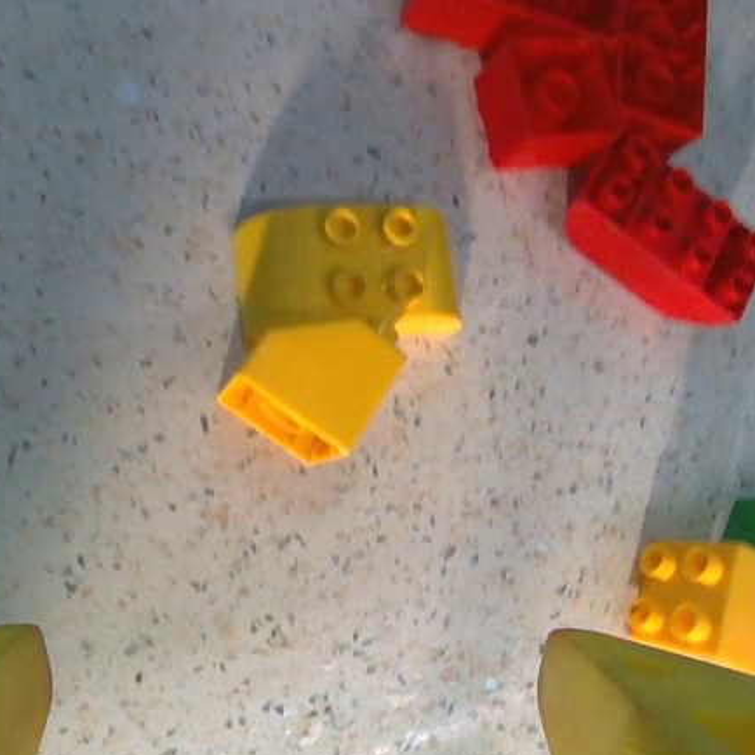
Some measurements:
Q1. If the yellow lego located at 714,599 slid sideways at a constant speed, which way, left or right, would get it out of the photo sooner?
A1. Right.

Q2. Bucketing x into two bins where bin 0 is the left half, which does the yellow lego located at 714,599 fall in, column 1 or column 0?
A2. Column 1.

